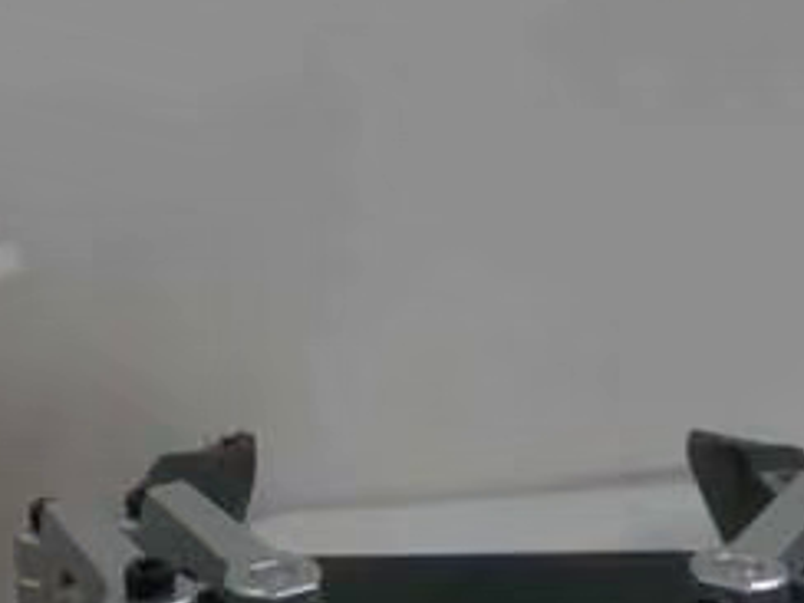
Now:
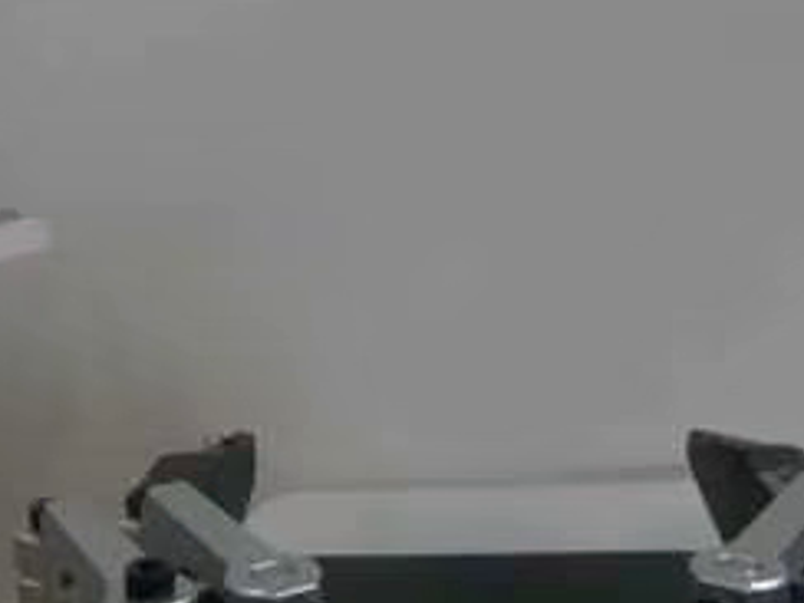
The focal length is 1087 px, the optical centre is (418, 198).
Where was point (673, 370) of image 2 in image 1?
[665, 369]
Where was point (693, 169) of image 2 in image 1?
[676, 164]
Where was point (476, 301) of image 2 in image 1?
[461, 308]
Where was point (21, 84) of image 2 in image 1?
out of view
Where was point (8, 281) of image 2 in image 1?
out of view
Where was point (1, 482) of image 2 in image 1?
out of view
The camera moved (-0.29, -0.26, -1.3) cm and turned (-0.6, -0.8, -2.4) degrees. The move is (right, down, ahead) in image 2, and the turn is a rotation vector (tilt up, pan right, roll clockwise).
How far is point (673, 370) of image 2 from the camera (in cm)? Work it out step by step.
In image 1: (665, 369)
Lens distortion: small
With the camera's turn undone = (665, 369) rotated by (0.6, 0.8, 2.4) degrees = (673, 368)
Disparity in y = 368 - 370 = -2 px, too small to triangulate
Depth by eye ~ 69.3 cm
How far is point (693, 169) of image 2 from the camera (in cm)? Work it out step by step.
In image 1: (676, 164)
Lens distortion: small
With the camera's turn undone = (676, 164) rotated by (0.6, 0.8, 2.4) degrees = (694, 164)
Disparity in y = 164 - 169 = -5 px, too small to triangulate
Depth by eye ~ 67.2 cm
